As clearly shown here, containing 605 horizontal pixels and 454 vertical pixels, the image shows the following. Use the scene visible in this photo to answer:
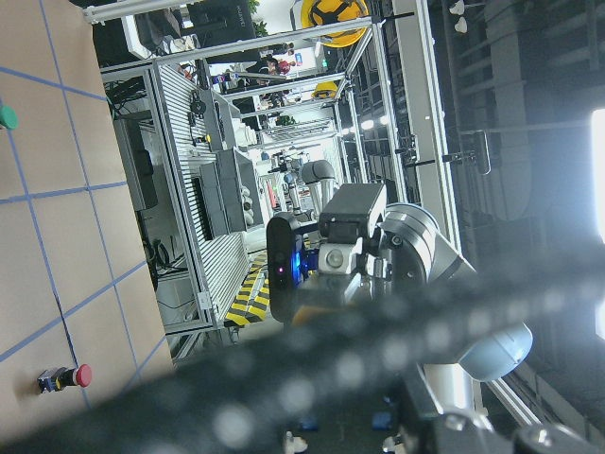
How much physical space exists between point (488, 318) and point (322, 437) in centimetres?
6.4

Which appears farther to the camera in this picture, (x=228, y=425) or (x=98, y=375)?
(x=98, y=375)

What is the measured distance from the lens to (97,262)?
102.3 centimetres

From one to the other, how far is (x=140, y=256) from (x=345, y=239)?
1.169 meters

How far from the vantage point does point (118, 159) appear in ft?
4.034

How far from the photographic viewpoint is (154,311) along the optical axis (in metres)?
1.301

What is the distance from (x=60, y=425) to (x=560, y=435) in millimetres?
121

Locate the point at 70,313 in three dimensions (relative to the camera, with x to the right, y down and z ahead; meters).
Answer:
(-0.477, 0.176, 0.881)

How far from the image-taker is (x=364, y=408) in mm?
131

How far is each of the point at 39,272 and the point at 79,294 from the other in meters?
0.135

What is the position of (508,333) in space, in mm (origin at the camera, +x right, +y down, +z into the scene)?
(181, 96, 392)

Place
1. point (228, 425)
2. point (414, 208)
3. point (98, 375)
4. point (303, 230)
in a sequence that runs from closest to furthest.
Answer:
point (228, 425), point (303, 230), point (414, 208), point (98, 375)

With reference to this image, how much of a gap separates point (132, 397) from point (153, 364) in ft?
4.065

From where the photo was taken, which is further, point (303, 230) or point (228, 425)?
point (303, 230)

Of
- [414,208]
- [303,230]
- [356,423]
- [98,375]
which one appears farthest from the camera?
[98,375]

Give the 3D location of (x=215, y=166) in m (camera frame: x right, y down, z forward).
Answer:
(-0.425, -0.275, 2.030)

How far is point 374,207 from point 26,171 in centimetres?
82.1

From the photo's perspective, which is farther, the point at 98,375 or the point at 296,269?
the point at 98,375

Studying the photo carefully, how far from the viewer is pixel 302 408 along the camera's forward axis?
0.117 m

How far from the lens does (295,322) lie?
0.123 metres

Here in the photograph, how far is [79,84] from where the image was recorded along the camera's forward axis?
1074 mm

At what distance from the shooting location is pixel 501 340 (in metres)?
0.395

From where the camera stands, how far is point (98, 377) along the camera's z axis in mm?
943
